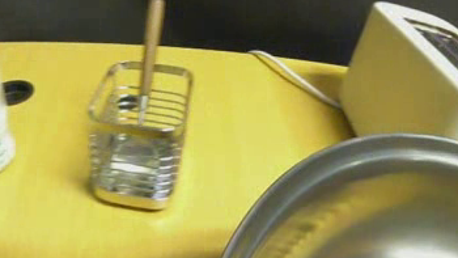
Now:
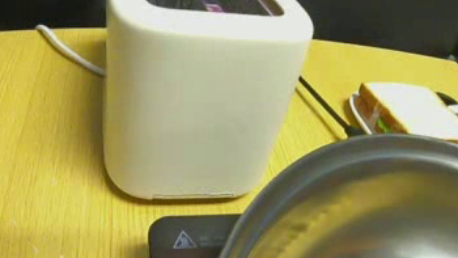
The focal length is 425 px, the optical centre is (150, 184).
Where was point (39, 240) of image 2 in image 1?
hidden
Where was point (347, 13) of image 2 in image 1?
out of view
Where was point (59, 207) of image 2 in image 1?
hidden
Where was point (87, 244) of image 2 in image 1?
hidden
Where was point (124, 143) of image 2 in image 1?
hidden
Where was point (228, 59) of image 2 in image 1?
out of view
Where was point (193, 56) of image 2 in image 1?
out of view
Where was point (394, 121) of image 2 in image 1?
out of view
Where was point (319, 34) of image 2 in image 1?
hidden
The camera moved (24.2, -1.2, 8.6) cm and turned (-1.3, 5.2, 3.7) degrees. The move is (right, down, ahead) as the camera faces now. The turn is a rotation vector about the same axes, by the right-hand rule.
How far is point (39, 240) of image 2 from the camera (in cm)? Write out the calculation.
Match in image 1: hidden, so can't triangulate
Depth by eye: about 29.8 cm
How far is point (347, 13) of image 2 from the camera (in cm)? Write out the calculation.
Match in image 1: out of view, so can't triangulate
Depth by eye: about 64.5 cm
